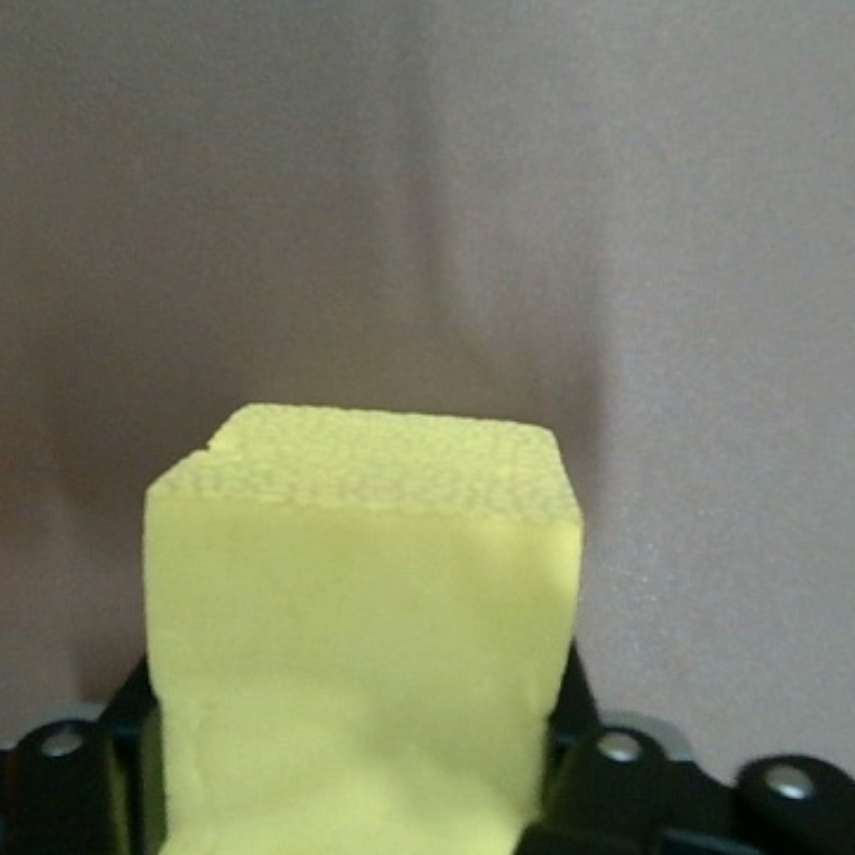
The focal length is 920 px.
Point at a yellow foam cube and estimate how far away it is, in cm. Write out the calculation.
Location: (363, 571)
Edge pixels: (149, 653), (566, 653)
Span in the image = 566 - 149 = 417 px
True span: about 5.5 cm
Distance = focal length * true span / span in the image = 920 * 5.5 / 417 = 12.1 cm
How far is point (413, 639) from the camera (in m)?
0.119
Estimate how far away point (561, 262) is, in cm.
17.1
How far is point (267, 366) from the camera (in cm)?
17.4
